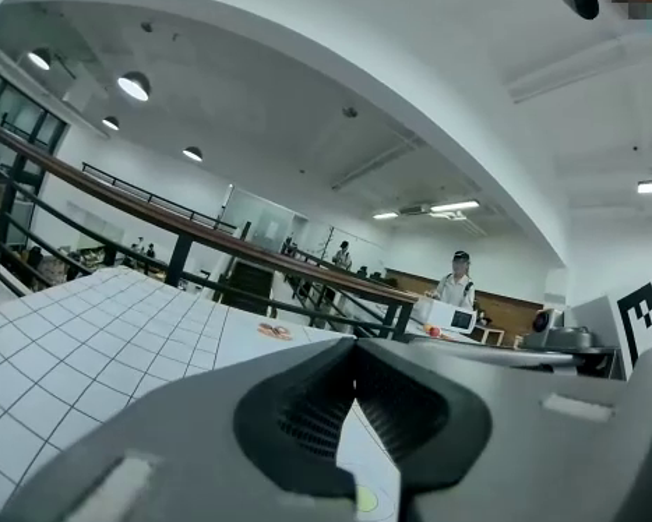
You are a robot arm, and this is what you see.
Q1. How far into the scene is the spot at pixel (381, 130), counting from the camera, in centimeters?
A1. 267.9 centimeters.

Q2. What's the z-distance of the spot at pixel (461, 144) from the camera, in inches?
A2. 44.5 inches.

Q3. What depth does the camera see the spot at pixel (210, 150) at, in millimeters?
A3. 4026 millimeters.

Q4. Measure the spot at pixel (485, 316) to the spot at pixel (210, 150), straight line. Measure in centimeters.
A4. 667.8 centimeters.

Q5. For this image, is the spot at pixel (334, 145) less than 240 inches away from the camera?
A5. Yes.

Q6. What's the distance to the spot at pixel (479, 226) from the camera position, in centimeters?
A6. 386.3 centimeters.

